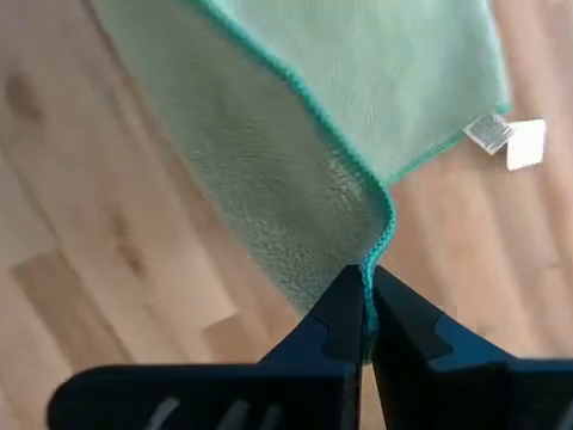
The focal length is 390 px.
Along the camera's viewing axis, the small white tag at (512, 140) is 297 mm out.
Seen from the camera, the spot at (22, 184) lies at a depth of 292 mm.
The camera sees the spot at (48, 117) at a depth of 285 mm.
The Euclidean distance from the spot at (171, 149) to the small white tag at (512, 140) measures 267 mm.
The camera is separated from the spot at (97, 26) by 277 mm.
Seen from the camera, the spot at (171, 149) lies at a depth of 291 mm.
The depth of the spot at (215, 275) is 307 mm.
